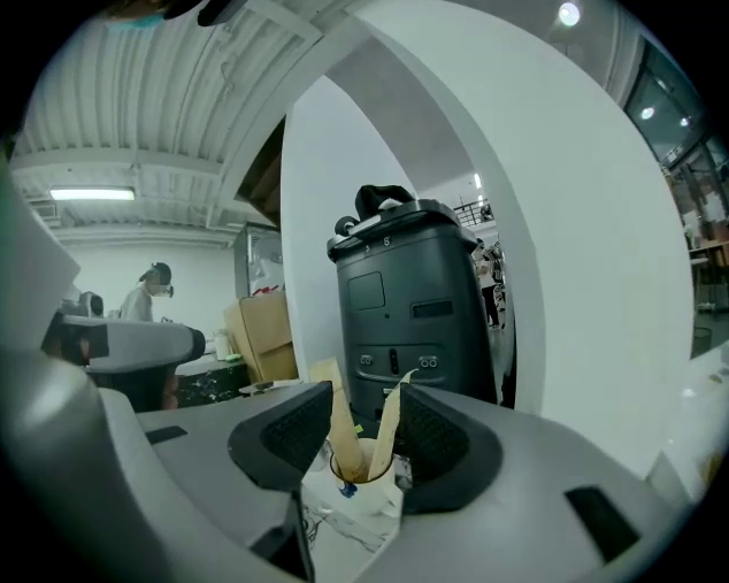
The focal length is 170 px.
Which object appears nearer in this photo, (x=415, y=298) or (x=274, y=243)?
(x=415, y=298)

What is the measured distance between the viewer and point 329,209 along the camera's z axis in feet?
3.309

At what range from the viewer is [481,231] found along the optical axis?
4.636m

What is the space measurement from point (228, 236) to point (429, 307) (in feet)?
10.742

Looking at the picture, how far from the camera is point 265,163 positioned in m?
1.525

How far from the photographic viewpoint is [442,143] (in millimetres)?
3522

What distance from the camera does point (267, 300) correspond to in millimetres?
752

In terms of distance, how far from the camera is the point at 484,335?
0.465m

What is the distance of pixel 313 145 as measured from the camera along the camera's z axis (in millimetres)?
973

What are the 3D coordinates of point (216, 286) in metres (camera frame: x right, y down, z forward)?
(-2.588, -0.095, 2.500)

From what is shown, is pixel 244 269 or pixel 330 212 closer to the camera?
pixel 330 212

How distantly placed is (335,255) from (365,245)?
0.155m

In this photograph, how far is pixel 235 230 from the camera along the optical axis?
2328 millimetres

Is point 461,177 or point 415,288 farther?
point 461,177

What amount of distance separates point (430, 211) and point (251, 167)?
7.009 feet

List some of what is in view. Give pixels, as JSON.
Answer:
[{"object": "cup", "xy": [366, 491]}]

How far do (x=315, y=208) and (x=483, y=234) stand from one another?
18.123ft

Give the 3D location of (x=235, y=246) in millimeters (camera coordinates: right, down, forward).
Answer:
(-1403, -496, 1603)
